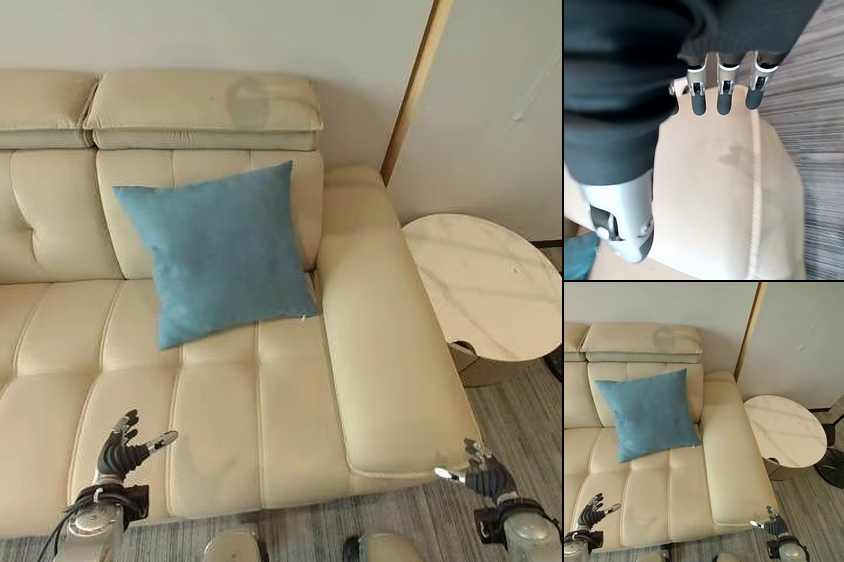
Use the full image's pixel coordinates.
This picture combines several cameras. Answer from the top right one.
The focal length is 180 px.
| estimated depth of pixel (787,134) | 0.676m |
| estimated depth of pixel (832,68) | 0.673m |
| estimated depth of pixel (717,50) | 0.078m |
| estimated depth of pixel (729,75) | 0.152m |
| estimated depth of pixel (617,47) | 0.043m |
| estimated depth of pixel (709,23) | 0.062m |
